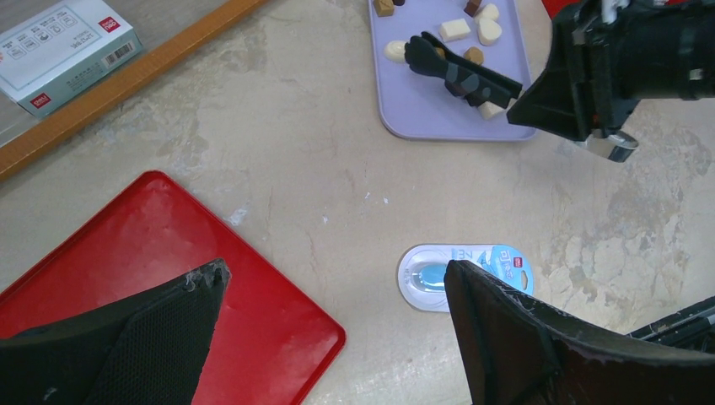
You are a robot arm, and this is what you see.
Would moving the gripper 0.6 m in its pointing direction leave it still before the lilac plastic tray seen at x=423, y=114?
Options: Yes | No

No

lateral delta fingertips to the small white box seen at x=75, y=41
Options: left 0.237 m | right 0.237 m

left 0.237 m

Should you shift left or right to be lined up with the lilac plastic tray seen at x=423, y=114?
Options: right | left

right

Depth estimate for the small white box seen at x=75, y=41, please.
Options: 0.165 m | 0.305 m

0.305 m

